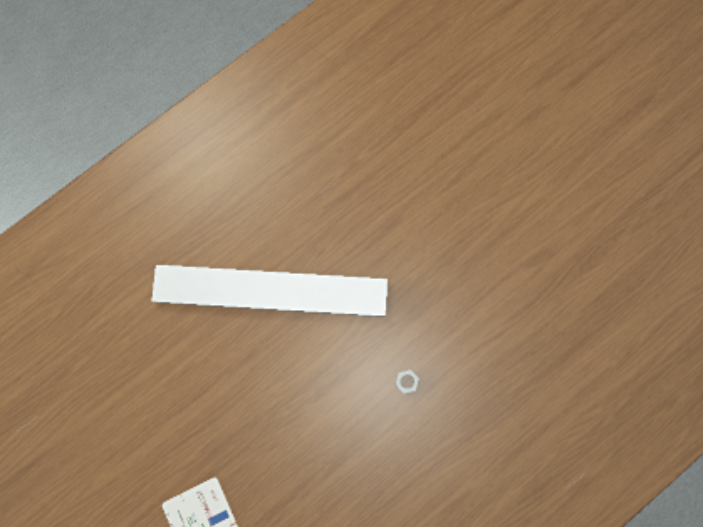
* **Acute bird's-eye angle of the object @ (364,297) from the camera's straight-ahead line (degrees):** 82 deg
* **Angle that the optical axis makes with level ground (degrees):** 82 deg
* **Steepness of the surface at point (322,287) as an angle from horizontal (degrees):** 0 deg
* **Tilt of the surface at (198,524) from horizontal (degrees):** 0 deg
